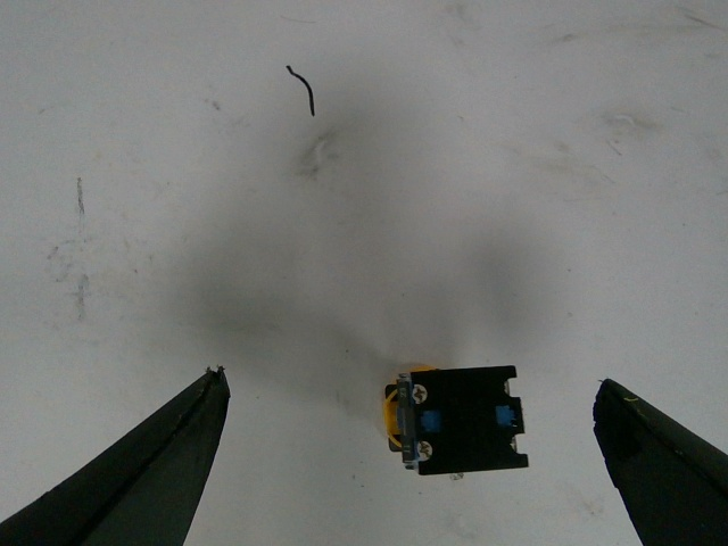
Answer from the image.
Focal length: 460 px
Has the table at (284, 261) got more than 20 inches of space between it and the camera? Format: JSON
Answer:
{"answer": false}
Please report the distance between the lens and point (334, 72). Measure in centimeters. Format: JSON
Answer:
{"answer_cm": 24.4}
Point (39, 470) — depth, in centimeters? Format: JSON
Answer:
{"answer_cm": 18.6}
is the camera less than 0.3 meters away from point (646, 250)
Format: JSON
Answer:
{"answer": true}
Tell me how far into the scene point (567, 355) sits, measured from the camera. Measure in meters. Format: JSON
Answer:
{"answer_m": 0.211}
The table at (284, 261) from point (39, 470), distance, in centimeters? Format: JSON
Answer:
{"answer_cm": 13.4}
